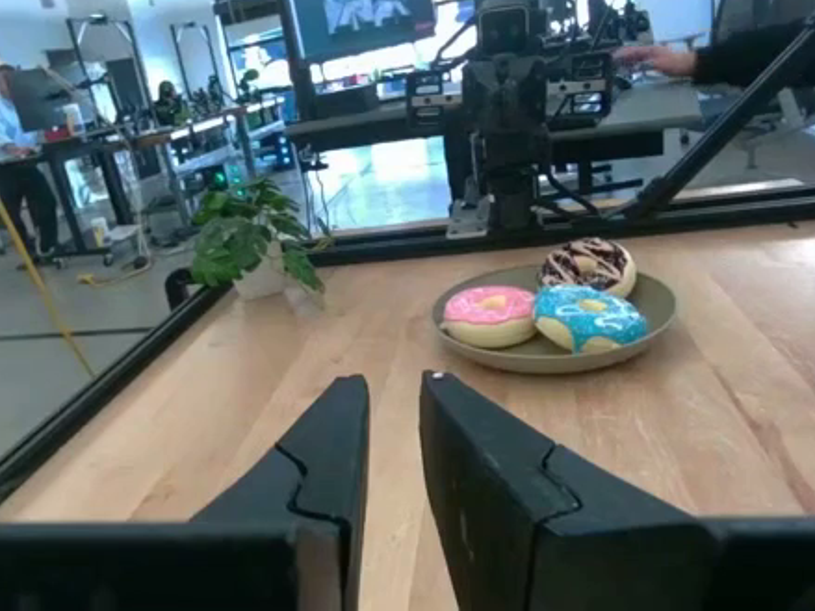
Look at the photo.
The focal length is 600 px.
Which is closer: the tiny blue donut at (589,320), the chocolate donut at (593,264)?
tiny blue donut
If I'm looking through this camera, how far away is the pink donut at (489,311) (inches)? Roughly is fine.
20
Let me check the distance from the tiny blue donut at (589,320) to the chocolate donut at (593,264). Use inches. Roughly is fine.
4
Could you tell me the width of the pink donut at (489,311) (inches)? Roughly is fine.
3
